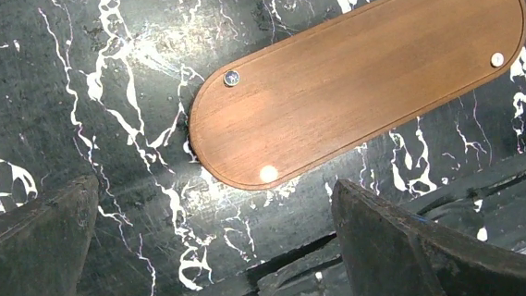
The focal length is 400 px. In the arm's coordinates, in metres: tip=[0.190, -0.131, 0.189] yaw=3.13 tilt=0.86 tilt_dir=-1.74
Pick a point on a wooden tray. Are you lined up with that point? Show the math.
Wooden tray: at (360, 85)
Spot straight below the gripper: (176, 154)
Gap right in the image ≈ 0.143 m
Gap up in the image ≈ 0.056 m
Image right, in the arm's axes = (cos(yaw), sin(yaw)) = (cos(3.13), sin(3.13)) = (-1.000, 0.012)
Image up, in the arm's axes = (-sin(yaw), cos(yaw)) = (-0.012, -1.000)
Move = gap right · image right + gap up · image up = 0.143 · (-1.000, 0.012) + 0.056 · (-0.012, -1.000) = (-0.144, -0.054) m
Target = tip + move = (0.190, -0.131) + (-0.144, -0.054) = (0.046, -0.185) m
Distance to move = √((-0.144)² + (-0.054)²) = 0.154 m
Lined up (within 0.02 m)? 0.154 ≥ 0.02, so no
